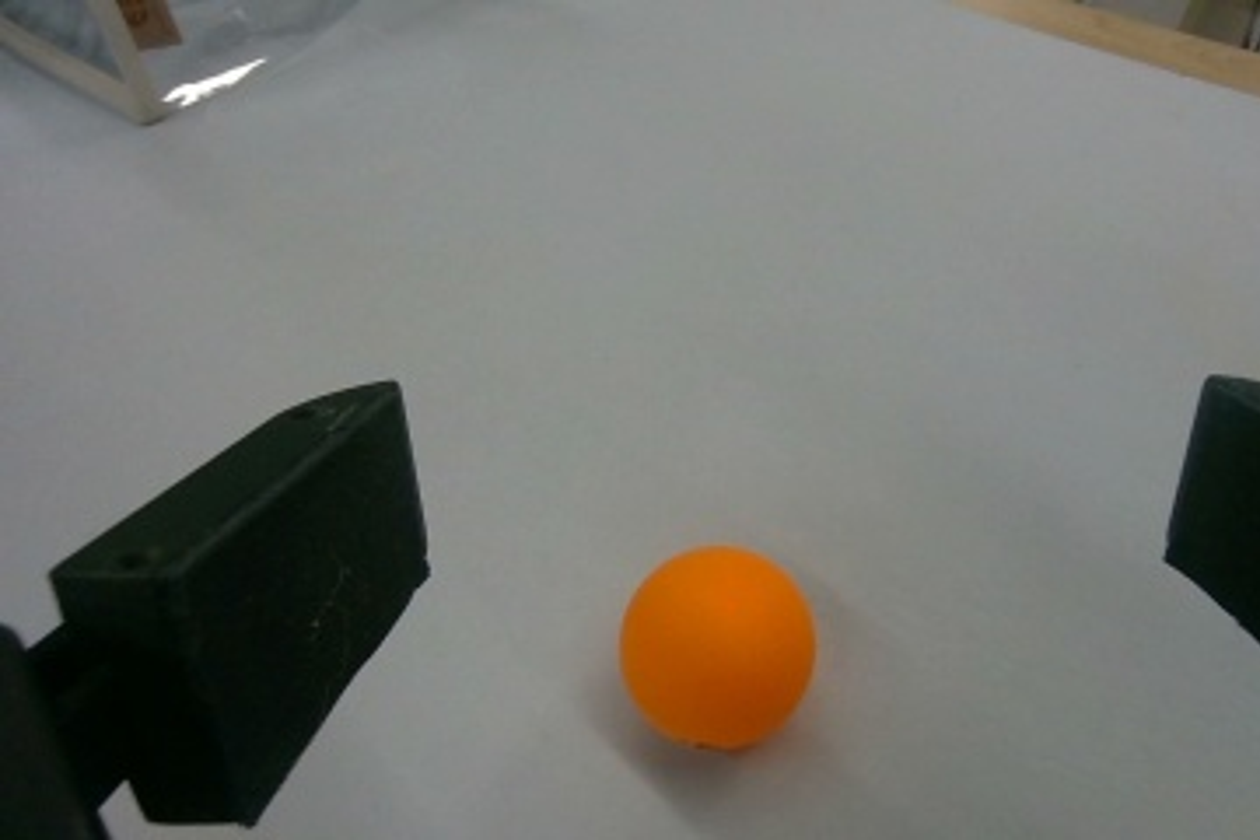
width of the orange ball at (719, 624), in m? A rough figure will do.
0.04 metres
